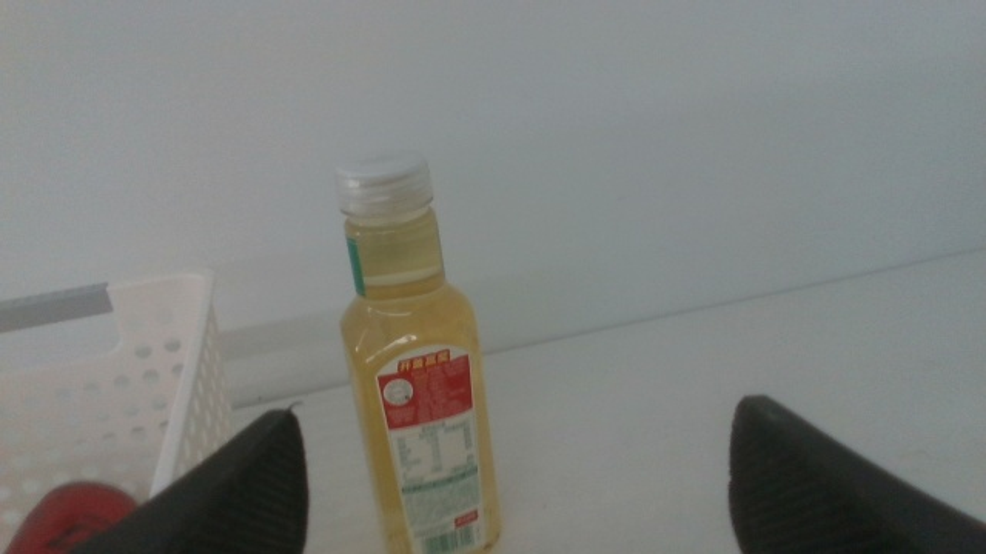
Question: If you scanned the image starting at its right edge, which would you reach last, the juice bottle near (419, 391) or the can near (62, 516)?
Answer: the can

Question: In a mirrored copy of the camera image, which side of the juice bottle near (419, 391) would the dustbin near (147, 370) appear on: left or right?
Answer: right

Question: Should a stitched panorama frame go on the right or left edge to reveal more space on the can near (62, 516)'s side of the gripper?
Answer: left

